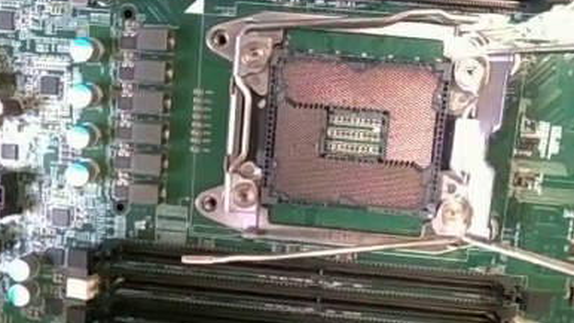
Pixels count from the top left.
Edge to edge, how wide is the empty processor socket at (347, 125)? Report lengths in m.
0.057 meters
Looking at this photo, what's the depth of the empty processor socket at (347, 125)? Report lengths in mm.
197 millimeters
